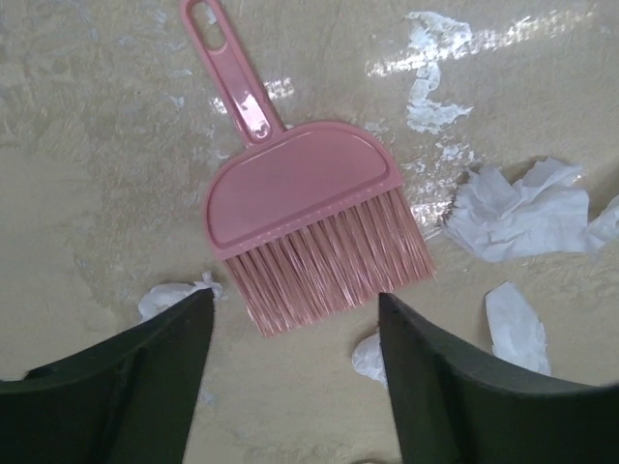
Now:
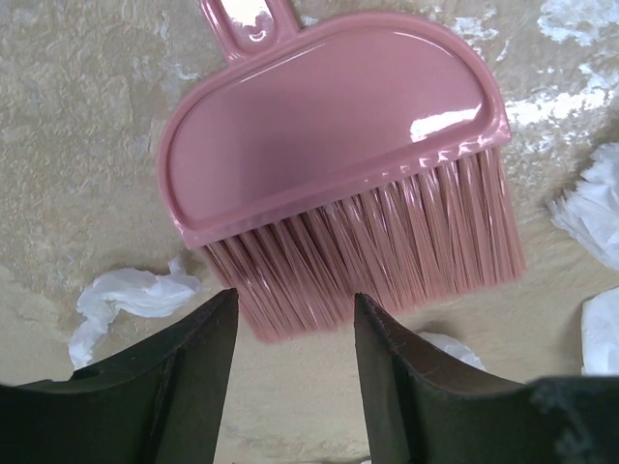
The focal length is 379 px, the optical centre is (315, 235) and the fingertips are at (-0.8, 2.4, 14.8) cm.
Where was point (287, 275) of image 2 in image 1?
[280, 279]
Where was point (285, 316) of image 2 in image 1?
[281, 315]
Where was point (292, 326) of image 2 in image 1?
[286, 324]
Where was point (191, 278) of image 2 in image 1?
[216, 285]
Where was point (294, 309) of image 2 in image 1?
[287, 309]
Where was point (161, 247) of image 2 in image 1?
[197, 266]
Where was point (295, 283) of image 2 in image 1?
[286, 286]
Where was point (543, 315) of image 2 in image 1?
[461, 307]
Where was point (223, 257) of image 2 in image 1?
[239, 267]
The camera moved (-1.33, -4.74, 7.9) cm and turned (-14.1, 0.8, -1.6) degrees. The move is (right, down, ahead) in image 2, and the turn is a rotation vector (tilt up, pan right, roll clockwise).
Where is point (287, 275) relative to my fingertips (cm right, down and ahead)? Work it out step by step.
In image 1: (280, 279)
Lens distortion: small
Corrected for the turn = (280, 279) rotated by (14.1, -0.8, 1.6) degrees = (275, 184)
Disparity in y = 184 − 275 = -91 px
Pixels from centre = 184 − 235 = -51 px
Depth = (focal length × move down − pixels from centre × move ahead) / disparity = (379 × (-4.74) − (-51) × 7.9) / (-91) = (-1796.46 − (-402.9)) / (-91) = -1393.56 / (-91) = 15.3 cm
Right of the camera = (x − centre x) × depth / focal length = (287 − 315) × 15.3 / 379 = -1.1 cm
Down from the camera = (y − centre y) × depth / focal length = (275 − 235) × 15.3 / 379 = 1.6 cm
Offset = (right, down, depth) − fingertips = (-1.1, 1.6, 15.3) − (-0.8, 2.4, 14.8) = (-0.3, -0.8, 0.5) cm
If I closed now, would that point be between the fingertips? maybe
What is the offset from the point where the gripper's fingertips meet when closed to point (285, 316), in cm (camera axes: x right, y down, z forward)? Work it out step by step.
In image 1: (281, 315)
Lens distortion: small
Corrected for the turn = (281, 315) rotated by (14.1, -0.8, 1.6) degrees = (276, 220)
Disparity in y = 220 − 316 = -96 px
Pixels from centre = 220 − 235 = -15 px
Depth = (focal length × move down − pixels from centre × move ahead) / disparity = (379 × (-4.74) − (-15) × 7.9) / (-96) = (-1796.46 − (-118.5)) / (-96) = -1677.96 / (-96) = 17.5 cm
Right of the camera = (x − centre x) × depth / focal length = (285 − 315) × 17.5 / 379 = -1.4 cm
Down from the camera = (y − centre y) × depth / focal length = (316 − 235) × 17.5 / 379 = 3.7 cm
Offset = (right, down, depth) − fingertips = (-1.4, 3.7, 17.5) − (-0.8, 2.4, 14.8) = (-0.6, 1.3, 2.7) cm
If I closed now, would that point be between the fingertips? no
